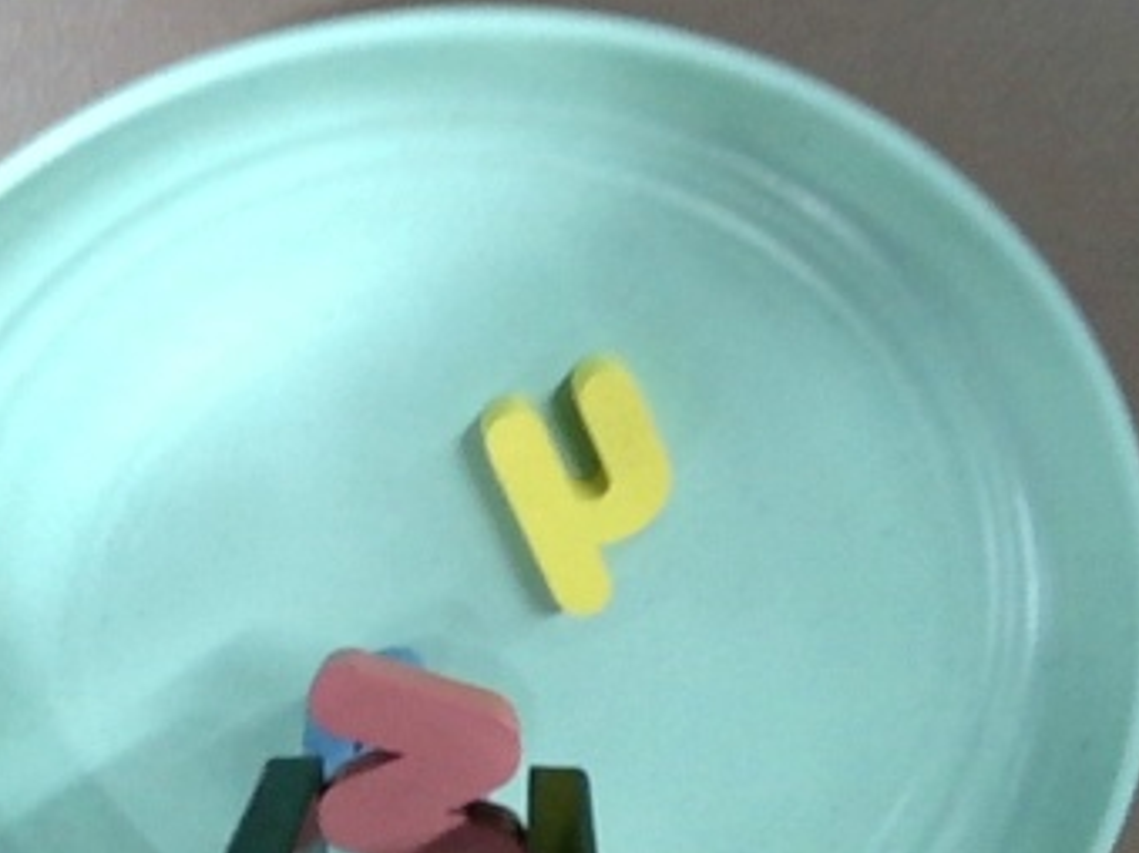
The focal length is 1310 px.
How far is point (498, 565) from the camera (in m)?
0.199
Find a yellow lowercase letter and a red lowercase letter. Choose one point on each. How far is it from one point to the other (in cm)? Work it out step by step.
Yellow lowercase letter: pixel (576, 495), depth ≈ 18.9 cm
Red lowercase letter: pixel (418, 777), depth ≈ 14.7 cm
Gap across the image ≈ 3.5 cm
Depth gap = 18.9 − 14.7 = 4.2 cm
Total distance = √(gap across the image² + depth gap²) = √(3.5² + 4.2²) = 5.5 cm
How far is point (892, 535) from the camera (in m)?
0.202
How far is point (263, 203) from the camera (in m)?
0.176
